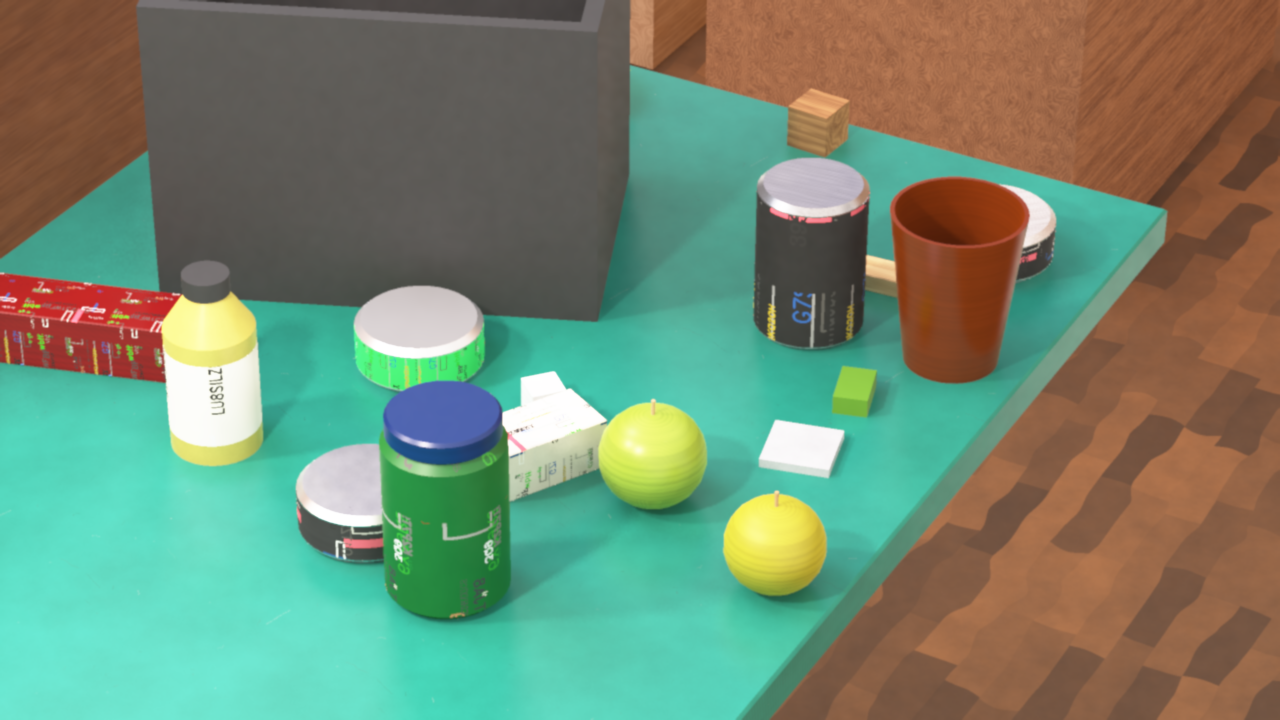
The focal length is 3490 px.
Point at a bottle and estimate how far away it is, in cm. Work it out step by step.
Pixel: (212, 370)
Edge pixels: (203, 261), (219, 465)
Span in the image = √((219 − 203)² + (465 − 261)²) = 205 px
Physical span ≈ 13.3 cm
Distance from the camera = focal length × physical span ÷ span in the image = 3490 × 13.3 ÷ 205 = 226.4 cm
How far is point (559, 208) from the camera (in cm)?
230.5
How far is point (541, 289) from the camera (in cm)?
234.1
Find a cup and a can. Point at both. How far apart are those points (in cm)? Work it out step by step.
Cup: at (955, 273), depth ≈ 223.1 cm
Can: at (810, 253), depth ≈ 227.7 cm
Offset in the image plane ≈ 9.2 cm
Depth offset = 227.7 − 223.1 = 4.6 cm
Total distance = √(offset in the image plane² + depth offset²) = √(9.2² + 4.6²) = 10.3 cm
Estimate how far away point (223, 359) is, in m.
2.17
